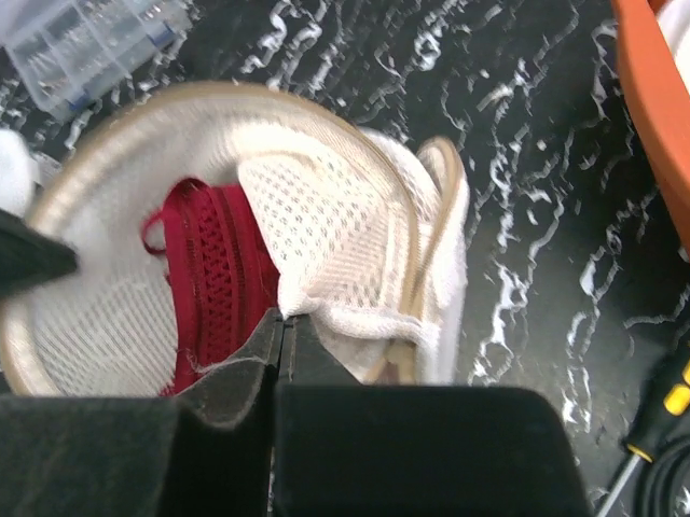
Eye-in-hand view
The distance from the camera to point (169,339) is 21 centimetres.
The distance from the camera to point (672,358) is 34 centimetres.
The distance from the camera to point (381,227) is 17 centimetres.
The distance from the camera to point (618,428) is 34 centimetres.
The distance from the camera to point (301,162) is 18 centimetres.
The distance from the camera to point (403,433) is 3 centimetres.
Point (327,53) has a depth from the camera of 49 centimetres.
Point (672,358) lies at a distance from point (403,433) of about 38 centimetres.
